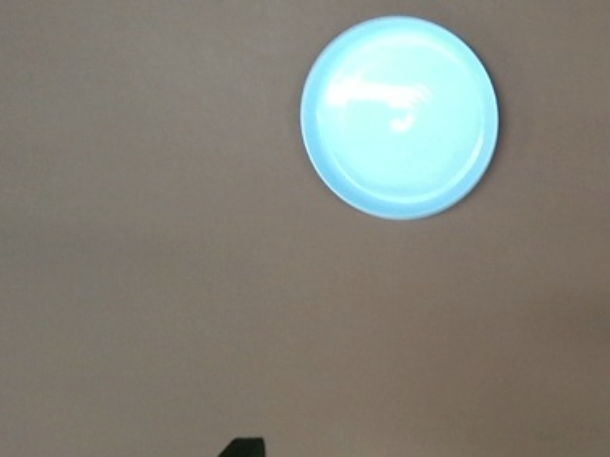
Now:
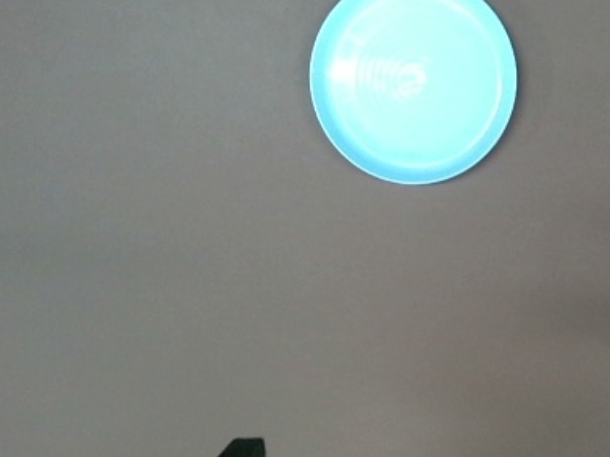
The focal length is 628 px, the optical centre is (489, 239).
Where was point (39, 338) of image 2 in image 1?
[38, 356]
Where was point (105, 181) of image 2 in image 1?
[105, 208]
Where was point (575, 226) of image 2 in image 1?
[553, 260]
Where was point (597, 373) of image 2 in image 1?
[573, 402]
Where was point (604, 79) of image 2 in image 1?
[583, 121]
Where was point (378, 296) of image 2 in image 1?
[363, 323]
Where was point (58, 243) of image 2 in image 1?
[59, 266]
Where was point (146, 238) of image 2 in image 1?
[142, 263]
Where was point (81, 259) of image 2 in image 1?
[80, 281]
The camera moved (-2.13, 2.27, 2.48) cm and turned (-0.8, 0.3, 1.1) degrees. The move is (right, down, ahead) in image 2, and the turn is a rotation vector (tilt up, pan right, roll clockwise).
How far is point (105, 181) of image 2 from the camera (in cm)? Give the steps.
Same point in image 1: (105, 208)
Lens distortion: small
With the camera's turn undone = (105, 208) rotated by (0.8, -0.3, -1.1) degrees = (100, 207)
Shift in y = 207 - 181 = 26 px
Pixels from centre = 207 - 239 = -32 px
Depth = (focal length × move down - pixels from centre × move ahead) / shift = (628 × 2.27 - (-32) × 2.48) / 26 = (1425.56 - (-79.36)) / 26 = 1504.92 / 26 = 57.9 cm
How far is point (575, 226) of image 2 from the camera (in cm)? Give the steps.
Same point in image 1: (553, 260)
Lens distortion: small
With the camera's turn undone = (553, 260) rotated by (0.8, -0.3, -1.1) degrees = (550, 250)
Shift in x = 550 - 575 = -25 px
Pixels from centre = 550 - 489 = 61 px
Depth = (focal length × move right - pixels from centre × move ahead) / shift = (628 × (-2.13) - 61 × 2.48) / (-25) = (-1337.64 - 151.28) / (-25) = -1488.92 / (-25) = 59.6 cm
